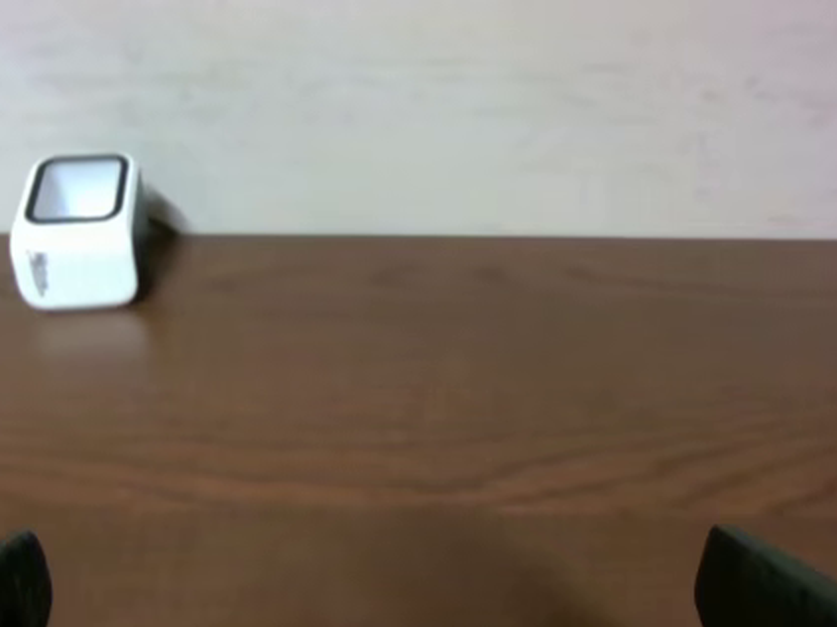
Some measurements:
Prompt: Looking at the image, is the scanner at (78, 235) situated on the gripper's left or right?
Response: left

Prompt: After a 0.5 metres push forward along its pointing axis, is the end effector still shy of the scanner at (78, 235)? Reply YES or NO.
Response: NO

